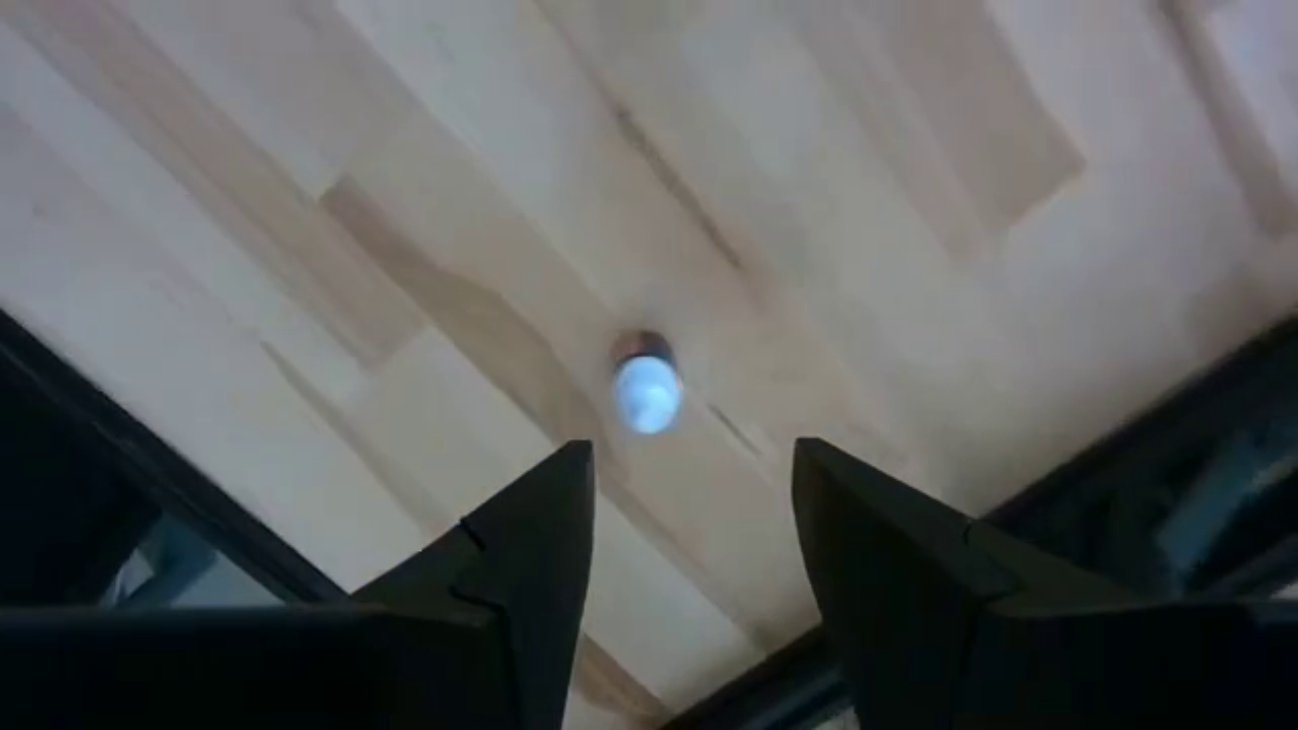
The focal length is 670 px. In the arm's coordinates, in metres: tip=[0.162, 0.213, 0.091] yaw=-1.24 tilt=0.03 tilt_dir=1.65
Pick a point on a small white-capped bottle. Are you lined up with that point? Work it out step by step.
Small white-capped bottle: pixel (645, 392)
Spot straight below the gripper: (690, 308)
Offset right in the image ≈ -0.012 m
Offset up in the image ≈ -0.014 m
Image right, in the arm's axes = (cos(yaw), sin(yaw)) = (cos(-1.24), sin(-1.24)) = (0.325, -0.946)
Image up, in the arm's axes = (-sin(yaw), cos(yaw)) = (0.946, 0.325)
Move = offset right · image right + offset up · image up = -0.012 · (0.325, -0.946) + (-0.014) · (0.946, 0.325) = (-0.017, 0.007) m
Target = tip + move = (0.162, 0.213) + (-0.017, 0.007) = (0.145, 0.220) m
Length of the move = √((-0.017)² + 0.007²) = 0.018 m
Lined up (within 0.02 m)? 0.018 < 0.02, so yes
